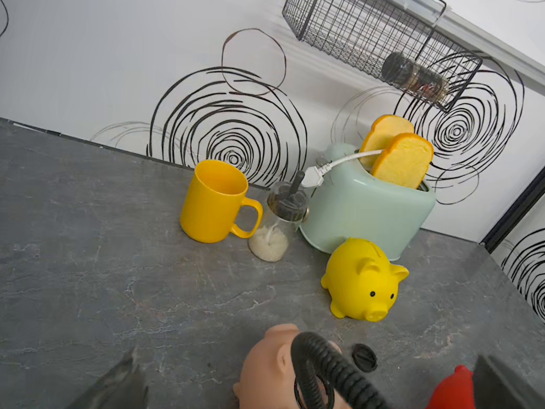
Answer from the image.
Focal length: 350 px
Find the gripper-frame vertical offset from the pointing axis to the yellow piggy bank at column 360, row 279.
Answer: 26.8 centimeters down
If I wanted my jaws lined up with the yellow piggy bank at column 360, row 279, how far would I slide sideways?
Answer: 7.7 centimeters right
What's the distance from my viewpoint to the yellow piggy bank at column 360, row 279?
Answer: Around 50.1 centimeters
